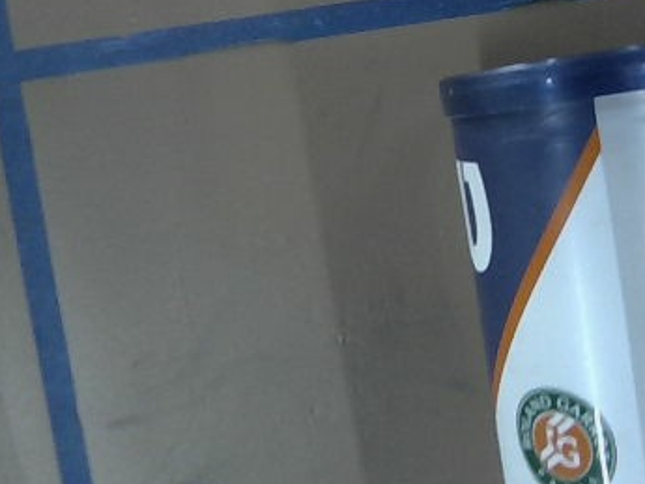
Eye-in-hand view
Could you check which is nearer to the camera, pixel column 169, row 370 or pixel column 537, row 141? pixel column 537, row 141
Compare the depth of pixel column 195, row 200 and pixel column 573, row 415; which is closer to the camera? pixel column 573, row 415
Estimate depth: pixel column 434, row 307. [centimetres] 28.5 centimeters
What depth does the camera see pixel column 49, row 167 at in centimetres? 28.6 centimeters
Report the depth value at pixel column 107, row 324. [centimetres] 29.4 centimeters
